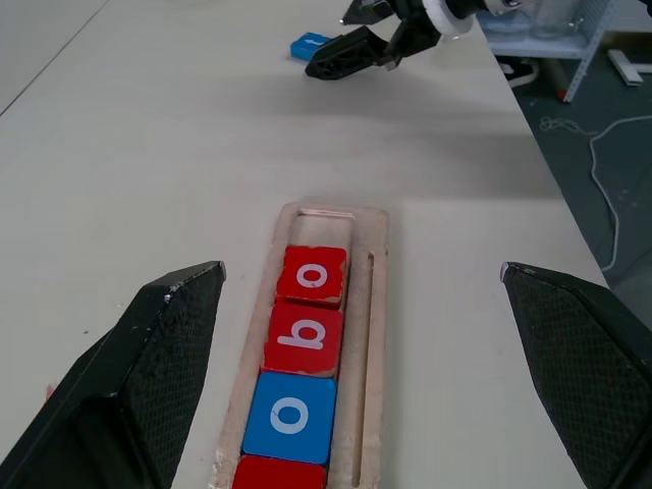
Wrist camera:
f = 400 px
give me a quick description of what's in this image Red and blue letter blocks sit in a wooden tray between the gripper's black fingers, with another black gripper and a blue block farther back.
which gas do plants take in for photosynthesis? Plants take in carbon dioxide.
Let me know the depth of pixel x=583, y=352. 7.0 cm
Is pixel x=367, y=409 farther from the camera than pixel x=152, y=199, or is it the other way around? pixel x=152, y=199
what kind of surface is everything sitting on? It's a white tabletop.
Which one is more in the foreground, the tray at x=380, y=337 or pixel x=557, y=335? pixel x=557, y=335
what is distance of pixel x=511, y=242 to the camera 21.5 cm
